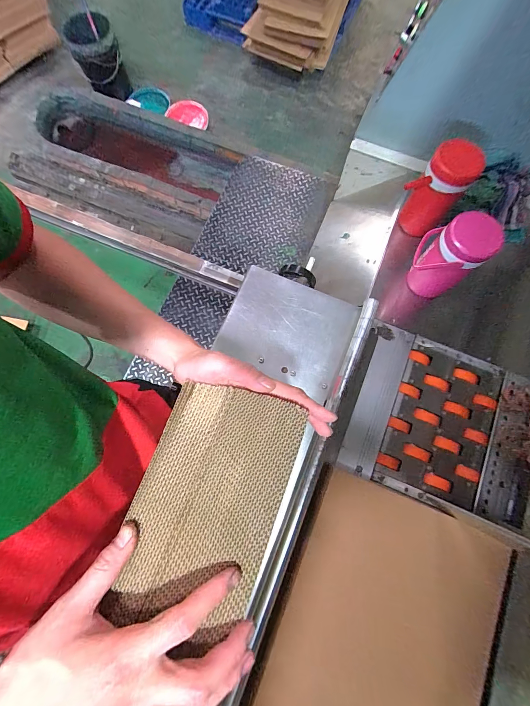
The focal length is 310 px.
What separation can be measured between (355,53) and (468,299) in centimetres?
186.1

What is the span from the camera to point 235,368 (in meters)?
0.289

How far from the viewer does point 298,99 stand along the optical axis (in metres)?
2.201

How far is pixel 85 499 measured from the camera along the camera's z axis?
0.967ft

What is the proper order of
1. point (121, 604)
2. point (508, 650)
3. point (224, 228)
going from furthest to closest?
point (224, 228) → point (508, 650) → point (121, 604)

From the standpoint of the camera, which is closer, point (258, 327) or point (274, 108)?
point (258, 327)

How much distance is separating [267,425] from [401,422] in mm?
646

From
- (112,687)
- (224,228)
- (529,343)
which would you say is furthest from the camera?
(224,228)

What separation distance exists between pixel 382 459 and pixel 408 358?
287 millimetres

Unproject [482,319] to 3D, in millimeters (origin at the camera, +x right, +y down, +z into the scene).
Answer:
(827, -128, 1181)

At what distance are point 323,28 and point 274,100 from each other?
25.80 inches

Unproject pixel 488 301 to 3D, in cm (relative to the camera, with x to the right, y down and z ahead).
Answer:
(82.9, -19.2, 115.1)

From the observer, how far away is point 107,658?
213 mm

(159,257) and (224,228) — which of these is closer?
(159,257)

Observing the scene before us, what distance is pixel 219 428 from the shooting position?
29.5 cm

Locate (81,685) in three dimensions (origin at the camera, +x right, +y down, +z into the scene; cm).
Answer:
(-12.1, 22.1, 20.6)

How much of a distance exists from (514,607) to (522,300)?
3.013ft

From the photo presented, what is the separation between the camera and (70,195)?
2.048 metres

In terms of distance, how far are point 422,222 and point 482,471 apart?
2.356 ft

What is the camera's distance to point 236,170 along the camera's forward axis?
1.801 meters

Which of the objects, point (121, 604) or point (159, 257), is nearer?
point (121, 604)

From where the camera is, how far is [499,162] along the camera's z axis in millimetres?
893

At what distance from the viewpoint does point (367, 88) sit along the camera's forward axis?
2081 mm
